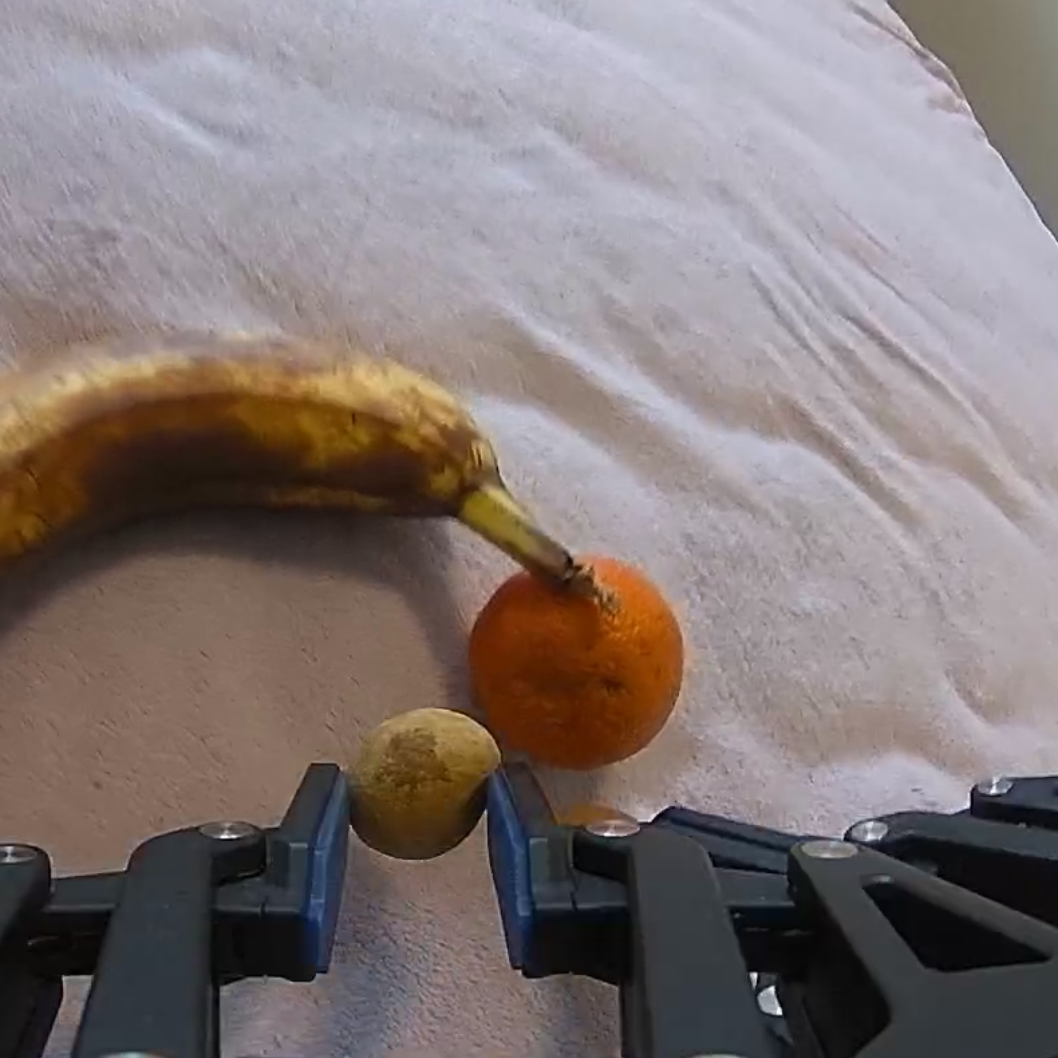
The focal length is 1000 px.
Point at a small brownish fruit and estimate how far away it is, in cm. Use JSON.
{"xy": [421, 780], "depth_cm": 15.2}
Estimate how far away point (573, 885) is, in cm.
10.9
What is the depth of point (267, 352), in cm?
20.8
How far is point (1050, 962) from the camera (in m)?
0.064
